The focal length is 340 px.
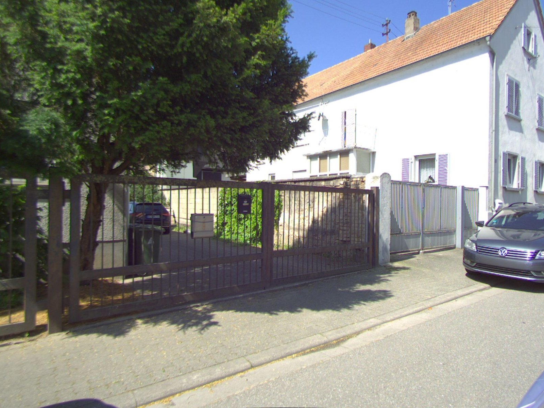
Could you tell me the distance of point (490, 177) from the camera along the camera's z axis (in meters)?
10.9

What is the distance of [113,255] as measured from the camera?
20.2ft

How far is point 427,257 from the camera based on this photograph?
832cm

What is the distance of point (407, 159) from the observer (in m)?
13.4

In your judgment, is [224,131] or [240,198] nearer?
[224,131]

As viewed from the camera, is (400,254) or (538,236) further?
(400,254)

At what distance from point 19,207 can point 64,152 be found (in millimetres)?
1809

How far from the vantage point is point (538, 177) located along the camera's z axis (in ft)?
43.5

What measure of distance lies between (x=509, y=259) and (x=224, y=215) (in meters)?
9.38

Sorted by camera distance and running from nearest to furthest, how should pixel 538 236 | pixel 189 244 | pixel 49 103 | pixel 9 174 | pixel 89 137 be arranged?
pixel 9 174, pixel 49 103, pixel 89 137, pixel 538 236, pixel 189 244

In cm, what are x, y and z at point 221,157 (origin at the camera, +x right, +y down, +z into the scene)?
(-74, -67, 508)

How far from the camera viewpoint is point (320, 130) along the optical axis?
17598 millimetres

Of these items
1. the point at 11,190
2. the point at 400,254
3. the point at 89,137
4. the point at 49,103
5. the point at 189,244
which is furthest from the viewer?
the point at 189,244

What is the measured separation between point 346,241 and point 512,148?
8265 millimetres

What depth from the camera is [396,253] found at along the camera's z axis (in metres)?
8.58

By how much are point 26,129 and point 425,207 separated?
29.1 feet

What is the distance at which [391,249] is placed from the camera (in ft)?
27.1

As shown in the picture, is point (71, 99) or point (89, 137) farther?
point (89, 137)

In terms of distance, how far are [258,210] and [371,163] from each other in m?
6.56

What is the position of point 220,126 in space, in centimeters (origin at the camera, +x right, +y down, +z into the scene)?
(-64, -92, 421)

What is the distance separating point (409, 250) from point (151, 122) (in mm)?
7274

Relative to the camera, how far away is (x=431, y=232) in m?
9.32

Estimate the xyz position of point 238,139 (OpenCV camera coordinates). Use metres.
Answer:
(-0.46, -0.86, 4.71)
